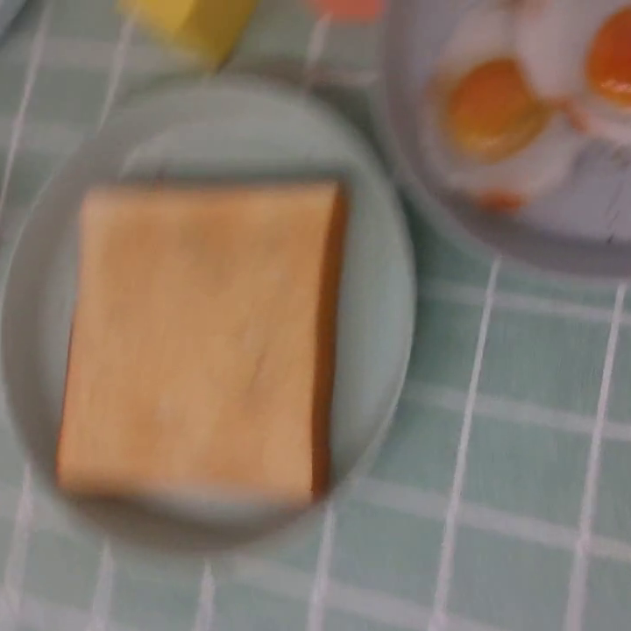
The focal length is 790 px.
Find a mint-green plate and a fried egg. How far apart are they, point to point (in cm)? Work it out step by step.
Mint-green plate: at (231, 130), depth ≈ 34.6 cm
Fried egg: at (499, 141), depth ≈ 30.8 cm
Gap in the image plane ≈ 11.3 cm
Depth gap = 34.6 − 30.8 = 3.8 cm
Distance = √(gap in the image plane² + depth gap²) = √(11.3² + 3.8²) = 11.9 cm
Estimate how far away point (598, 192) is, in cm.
30.1
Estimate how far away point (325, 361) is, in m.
0.313
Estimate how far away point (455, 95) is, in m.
0.317
